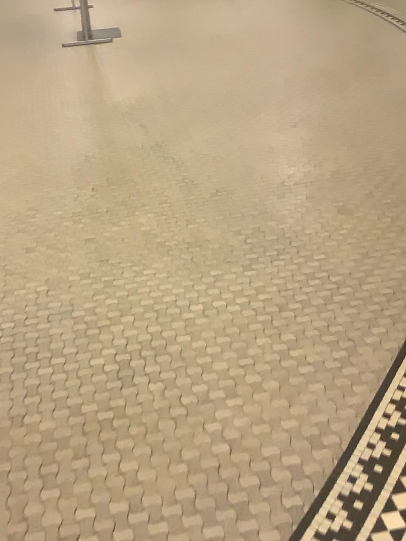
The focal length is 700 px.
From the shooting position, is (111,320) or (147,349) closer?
(147,349)

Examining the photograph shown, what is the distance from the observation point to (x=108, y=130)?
3.97 m

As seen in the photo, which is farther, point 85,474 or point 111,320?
point 111,320

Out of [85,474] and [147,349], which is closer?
[85,474]

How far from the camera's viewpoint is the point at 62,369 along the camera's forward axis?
2.13 meters

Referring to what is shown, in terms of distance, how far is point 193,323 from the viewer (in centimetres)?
231

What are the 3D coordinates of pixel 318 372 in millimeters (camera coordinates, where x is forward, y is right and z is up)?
(2068, 332, -294)

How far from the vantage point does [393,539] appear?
1582 millimetres

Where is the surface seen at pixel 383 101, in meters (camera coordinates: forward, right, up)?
(4.14, 1.08, 1.01)

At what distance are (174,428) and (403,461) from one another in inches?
22.8

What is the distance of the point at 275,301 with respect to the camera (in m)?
2.40

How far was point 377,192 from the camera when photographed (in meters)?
3.07

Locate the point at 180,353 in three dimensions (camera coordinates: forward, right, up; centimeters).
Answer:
(217, -7, -25)

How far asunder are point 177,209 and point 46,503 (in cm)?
161

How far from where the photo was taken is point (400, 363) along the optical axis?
208 cm

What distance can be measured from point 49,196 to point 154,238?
0.71 m

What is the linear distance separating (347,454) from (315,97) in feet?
9.61

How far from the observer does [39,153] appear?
12.2 ft

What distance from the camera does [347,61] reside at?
16.0ft

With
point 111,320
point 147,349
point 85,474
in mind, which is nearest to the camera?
point 85,474

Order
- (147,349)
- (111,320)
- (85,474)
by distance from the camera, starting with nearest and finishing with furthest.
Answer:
(85,474) < (147,349) < (111,320)

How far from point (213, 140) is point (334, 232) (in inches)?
47.1

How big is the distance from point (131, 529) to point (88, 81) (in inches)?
150
